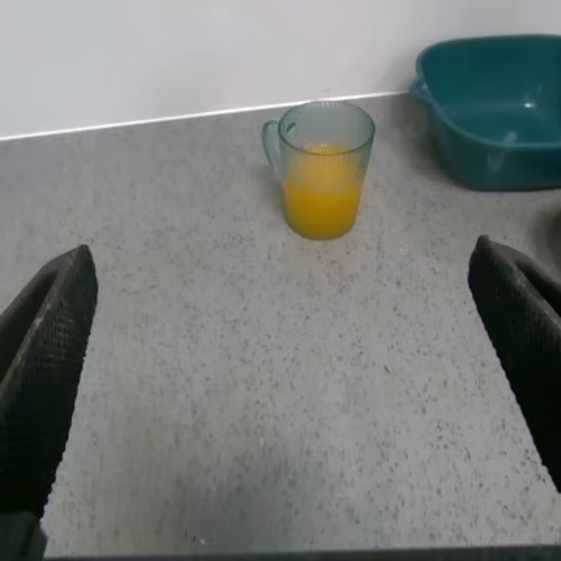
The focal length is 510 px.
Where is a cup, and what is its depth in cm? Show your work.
Position in the image: (320, 139)
Endpoints: (318, 102), (318, 239)
Size in pixels = 239 - 102 = 137 px
True size ≈ 12.9 cm
Depth = focal length · true size / size in pixels = 510 · 12.9 / 137 = 48.0 cm
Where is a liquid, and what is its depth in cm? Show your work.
Position in the image: (323, 184)
Endpoints: (284, 191), (360, 191)
Size in pixels = 360 - 284 = 76 px
True size ≈ 7.0 cm
Depth = focal length · true size / size in pixels = 510 · 7.0 / 76 = 47.0 cm
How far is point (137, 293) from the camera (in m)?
0.47
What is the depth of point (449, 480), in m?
0.34
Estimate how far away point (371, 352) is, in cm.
41.5
